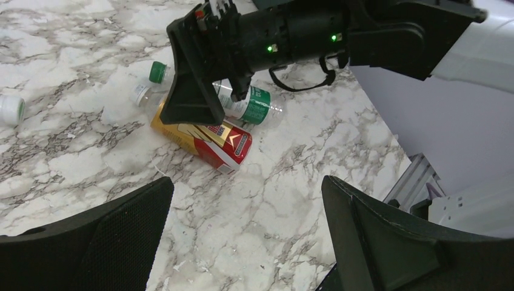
**Looking at this photo, which side of the green cap near (157, 71) holds the bottle near (257, 110), right or left?**
Right

**Is the green cap near (157, 71)'s pixel x-coordinate less than half the image width?**
Yes

